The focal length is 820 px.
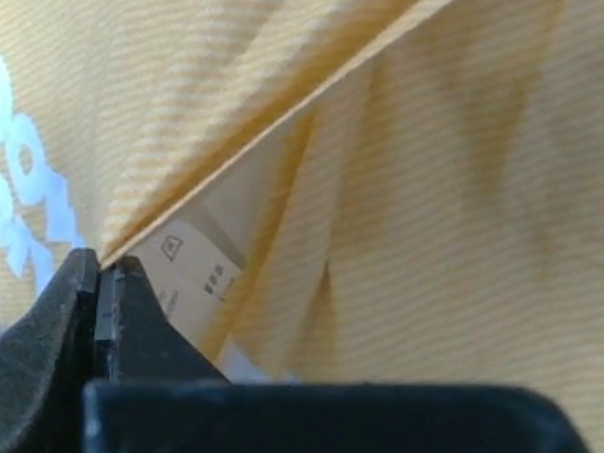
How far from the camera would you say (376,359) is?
0.592 ft

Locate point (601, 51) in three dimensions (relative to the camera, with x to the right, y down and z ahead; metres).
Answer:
(0.053, -0.032, 0.158)

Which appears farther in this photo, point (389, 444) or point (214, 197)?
point (214, 197)

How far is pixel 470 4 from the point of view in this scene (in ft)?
0.524

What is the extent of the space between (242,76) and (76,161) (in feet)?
0.260

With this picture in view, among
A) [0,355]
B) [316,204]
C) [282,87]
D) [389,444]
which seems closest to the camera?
[389,444]

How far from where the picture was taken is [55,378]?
0.084m

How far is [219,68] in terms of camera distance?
14.7 cm

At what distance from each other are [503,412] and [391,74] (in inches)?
5.31

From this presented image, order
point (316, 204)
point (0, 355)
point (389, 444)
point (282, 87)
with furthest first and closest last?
point (316, 204), point (282, 87), point (0, 355), point (389, 444)

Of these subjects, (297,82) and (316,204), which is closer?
(297,82)

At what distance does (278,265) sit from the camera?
0.173 meters

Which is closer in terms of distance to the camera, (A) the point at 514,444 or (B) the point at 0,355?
(A) the point at 514,444

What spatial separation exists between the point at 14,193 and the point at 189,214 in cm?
10.4

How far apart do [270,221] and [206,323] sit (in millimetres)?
24

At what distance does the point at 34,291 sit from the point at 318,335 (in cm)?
9.4

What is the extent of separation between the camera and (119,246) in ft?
0.470

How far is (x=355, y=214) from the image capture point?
0.175m

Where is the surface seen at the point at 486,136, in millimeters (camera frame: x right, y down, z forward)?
(35, -18, 169)

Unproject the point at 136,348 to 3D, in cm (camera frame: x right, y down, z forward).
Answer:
(-1.9, 1.4, 9.3)

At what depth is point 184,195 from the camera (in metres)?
0.146

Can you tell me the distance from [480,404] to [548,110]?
0.446 feet

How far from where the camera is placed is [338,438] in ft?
0.112
